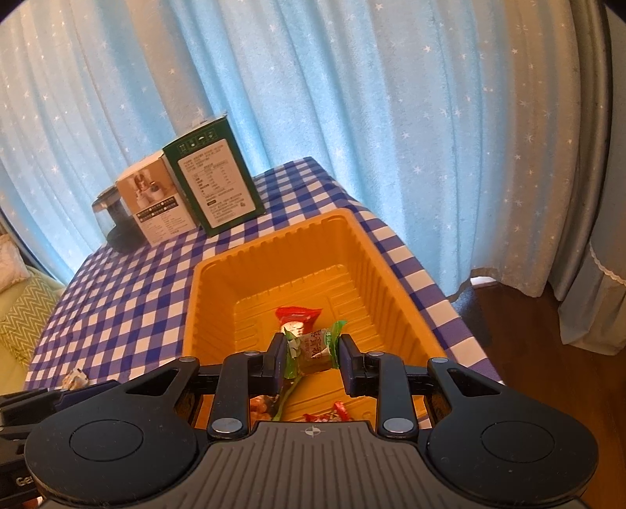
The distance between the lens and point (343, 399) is 251 mm.
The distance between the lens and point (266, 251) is 371 mm.
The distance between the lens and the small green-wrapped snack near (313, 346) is 134 mm.
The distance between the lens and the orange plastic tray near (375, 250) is 291 mm.
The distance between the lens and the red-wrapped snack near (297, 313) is 311 mm.
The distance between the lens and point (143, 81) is 662 mm.
